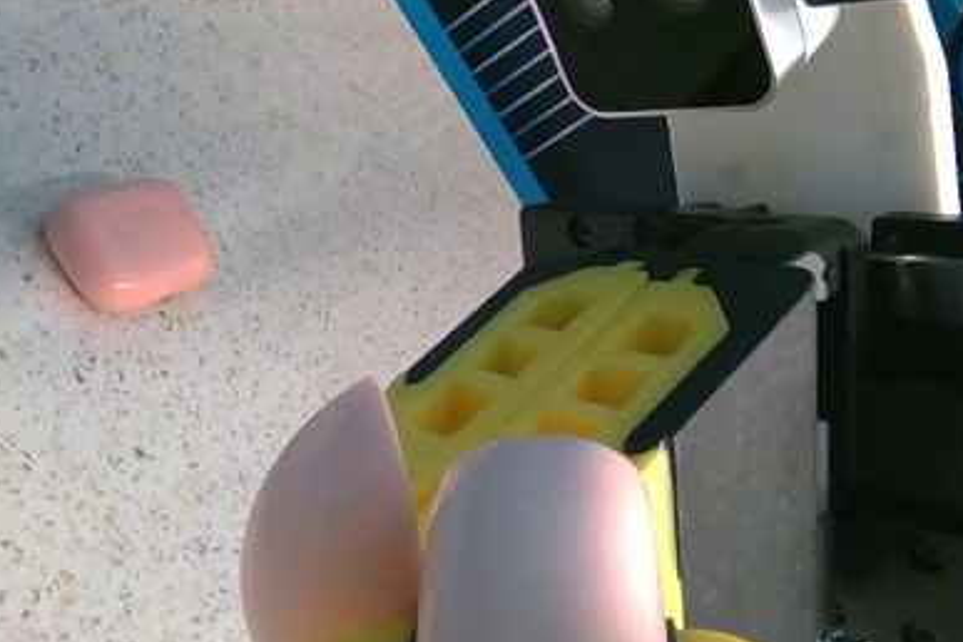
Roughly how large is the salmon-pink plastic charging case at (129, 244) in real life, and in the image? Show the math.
True span ≈ 4.2 cm
Edge pixels: (105, 190), (155, 301)
Span in pixels = √((155 − 105)² + (301 − 190)²) = 122 px
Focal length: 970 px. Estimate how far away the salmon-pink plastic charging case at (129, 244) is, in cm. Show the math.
Distance from the camera = focal length × true span ÷ span in pixels = 970 × 4.2 ÷ 122 = 33.4 cm
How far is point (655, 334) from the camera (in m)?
0.136
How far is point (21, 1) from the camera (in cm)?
36.9
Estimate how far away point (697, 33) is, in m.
0.143
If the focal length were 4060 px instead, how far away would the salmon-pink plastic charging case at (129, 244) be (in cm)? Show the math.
Distance from the camera = focal length × true span ÷ span in pixels = 4060 × 4.2 ÷ 122 = 139.8 cm
